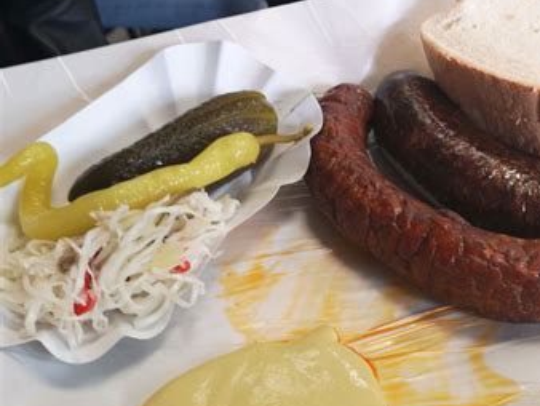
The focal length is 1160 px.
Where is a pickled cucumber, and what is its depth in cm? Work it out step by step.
Location: (182, 139)
Opposite edges: (69, 191), (269, 103)
Apparent span = sqrt((269 - 69)^2 + (191 - 103)^2) = 219 px
Real span ≈ 8.5 cm
Depth = focal length * real span / apparent span = 1160 * 8.5 / 219 = 45.0 cm
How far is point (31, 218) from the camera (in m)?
0.421
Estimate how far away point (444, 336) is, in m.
0.420
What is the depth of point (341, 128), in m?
0.469
